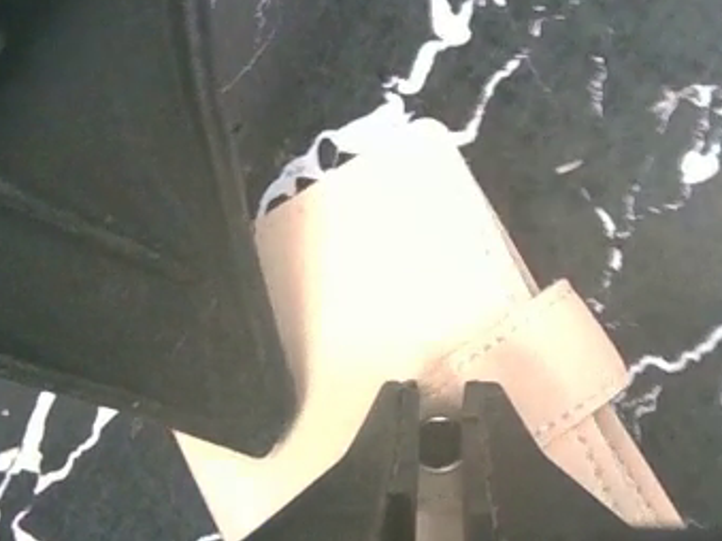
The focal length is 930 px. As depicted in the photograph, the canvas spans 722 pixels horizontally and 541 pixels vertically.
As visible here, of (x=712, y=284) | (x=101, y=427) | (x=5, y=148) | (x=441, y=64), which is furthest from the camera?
(x=101, y=427)

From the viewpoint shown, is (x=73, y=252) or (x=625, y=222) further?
(x=625, y=222)

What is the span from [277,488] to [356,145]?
69 millimetres

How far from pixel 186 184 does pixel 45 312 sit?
0.027 m

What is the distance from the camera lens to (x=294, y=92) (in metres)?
0.195

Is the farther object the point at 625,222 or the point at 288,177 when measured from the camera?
the point at 288,177

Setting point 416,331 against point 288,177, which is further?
point 288,177

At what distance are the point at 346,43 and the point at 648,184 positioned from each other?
0.069m

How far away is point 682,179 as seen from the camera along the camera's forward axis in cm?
16.1

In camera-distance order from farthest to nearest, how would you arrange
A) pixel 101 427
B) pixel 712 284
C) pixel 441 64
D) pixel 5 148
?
pixel 101 427 > pixel 441 64 > pixel 712 284 > pixel 5 148

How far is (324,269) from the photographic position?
0.177 m

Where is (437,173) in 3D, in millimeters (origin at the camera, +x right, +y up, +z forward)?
(15, 18, 173)

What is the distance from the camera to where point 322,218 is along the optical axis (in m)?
0.179

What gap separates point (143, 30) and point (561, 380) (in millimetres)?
88

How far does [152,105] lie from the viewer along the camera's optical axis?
136mm

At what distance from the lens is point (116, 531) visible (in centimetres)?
20.5

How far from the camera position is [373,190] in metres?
0.177

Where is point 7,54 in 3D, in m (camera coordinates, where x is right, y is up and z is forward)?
(-0.046, 0.028, 0.126)

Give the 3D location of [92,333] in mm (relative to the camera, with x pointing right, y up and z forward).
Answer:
(-40, -10, 144)

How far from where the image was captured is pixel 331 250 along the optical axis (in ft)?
0.581

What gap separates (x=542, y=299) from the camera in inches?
6.43

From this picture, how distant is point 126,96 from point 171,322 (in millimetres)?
36
